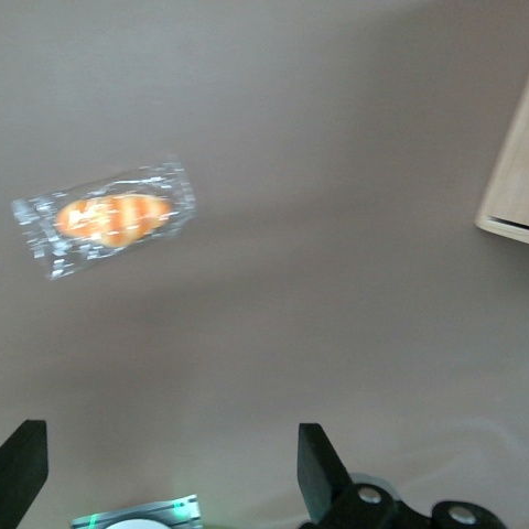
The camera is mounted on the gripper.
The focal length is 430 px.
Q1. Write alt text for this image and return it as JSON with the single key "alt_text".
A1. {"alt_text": "A bread roll in clear plastic wrapping on a plain grey surface, with black gripper parts at the bottom edge and a pale wooden object at the right."}

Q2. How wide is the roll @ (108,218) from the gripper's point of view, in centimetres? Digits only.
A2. 8.4

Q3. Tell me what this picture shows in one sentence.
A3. A golden-brown bread roll in a clear wrapper lies on a smooth grey surface, with black gripper parts along the bottom and the corner of a light wooden object at the right.

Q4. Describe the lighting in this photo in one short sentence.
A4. The lighting is soft and rather dim, with blurred shadows across the grey surface.

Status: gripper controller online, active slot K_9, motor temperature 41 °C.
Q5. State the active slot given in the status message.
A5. K_9

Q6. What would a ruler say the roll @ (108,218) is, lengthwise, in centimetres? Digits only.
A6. 19.7

